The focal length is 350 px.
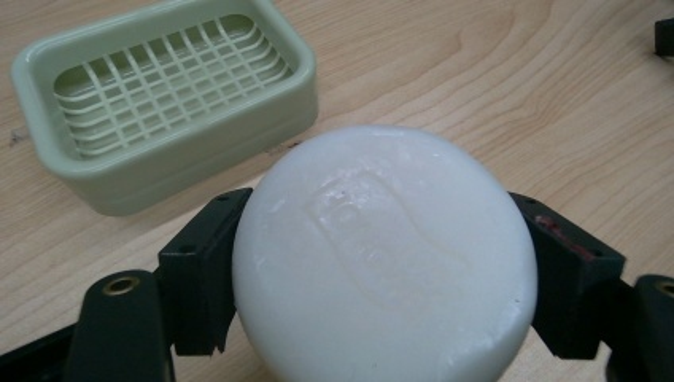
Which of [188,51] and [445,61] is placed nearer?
[188,51]

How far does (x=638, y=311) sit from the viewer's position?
0.060 m

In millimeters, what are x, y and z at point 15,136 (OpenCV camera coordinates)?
(-160, -27, 170)

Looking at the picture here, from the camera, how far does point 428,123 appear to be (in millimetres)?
191

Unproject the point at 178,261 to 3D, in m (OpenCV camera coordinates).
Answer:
(-0.030, 0.014, 0.066)

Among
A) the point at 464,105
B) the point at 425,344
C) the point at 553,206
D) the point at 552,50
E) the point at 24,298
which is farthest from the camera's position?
the point at 552,50

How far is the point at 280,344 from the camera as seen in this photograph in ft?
0.209

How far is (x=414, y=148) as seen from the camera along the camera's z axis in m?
0.079

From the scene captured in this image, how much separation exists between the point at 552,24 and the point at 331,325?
0.269 meters

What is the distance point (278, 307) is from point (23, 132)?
7.38 inches

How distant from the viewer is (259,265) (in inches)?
2.73

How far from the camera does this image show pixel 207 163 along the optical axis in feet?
0.519

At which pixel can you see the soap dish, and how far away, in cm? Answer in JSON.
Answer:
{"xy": [162, 102], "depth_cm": 16.6}

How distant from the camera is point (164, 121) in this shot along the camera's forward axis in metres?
0.160

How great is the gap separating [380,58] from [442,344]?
0.186 metres

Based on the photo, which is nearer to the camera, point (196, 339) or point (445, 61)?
point (196, 339)

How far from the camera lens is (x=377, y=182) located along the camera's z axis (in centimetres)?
7.4
